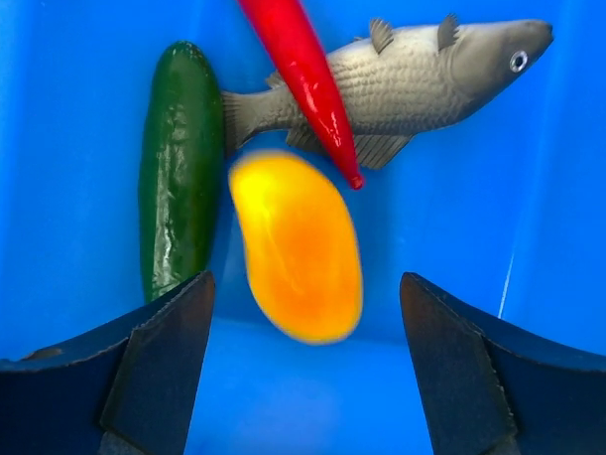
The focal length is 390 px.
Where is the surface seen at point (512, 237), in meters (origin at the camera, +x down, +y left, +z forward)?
(0.007, -0.143, 0.261)

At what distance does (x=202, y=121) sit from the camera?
0.222m

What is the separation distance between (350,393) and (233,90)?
20.0cm

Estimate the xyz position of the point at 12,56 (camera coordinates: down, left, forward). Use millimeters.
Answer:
(-60, 103, 138)

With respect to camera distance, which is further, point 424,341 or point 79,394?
point 424,341

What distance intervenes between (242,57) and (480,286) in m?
0.221

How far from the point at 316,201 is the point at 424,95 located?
0.292ft

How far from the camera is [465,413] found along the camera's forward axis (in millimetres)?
89

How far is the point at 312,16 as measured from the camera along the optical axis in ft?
0.813

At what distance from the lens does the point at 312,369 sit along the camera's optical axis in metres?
0.237

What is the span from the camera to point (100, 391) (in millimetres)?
71

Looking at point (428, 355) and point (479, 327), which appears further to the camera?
point (428, 355)

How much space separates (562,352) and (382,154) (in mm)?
187

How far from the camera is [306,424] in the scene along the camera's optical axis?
192mm

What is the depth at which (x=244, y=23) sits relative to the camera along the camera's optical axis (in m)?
0.249

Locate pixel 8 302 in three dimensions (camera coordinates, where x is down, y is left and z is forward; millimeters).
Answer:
(29, 116, 153)

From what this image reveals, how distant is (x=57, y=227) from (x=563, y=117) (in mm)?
291

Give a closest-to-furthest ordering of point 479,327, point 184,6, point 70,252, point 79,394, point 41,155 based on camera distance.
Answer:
point 79,394, point 479,327, point 41,155, point 70,252, point 184,6

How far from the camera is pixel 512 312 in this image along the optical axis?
26.2 cm

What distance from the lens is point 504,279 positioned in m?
0.263

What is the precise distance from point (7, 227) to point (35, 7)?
8.1cm

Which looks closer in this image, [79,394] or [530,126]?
[79,394]

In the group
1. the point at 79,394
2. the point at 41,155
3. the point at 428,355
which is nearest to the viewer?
the point at 79,394
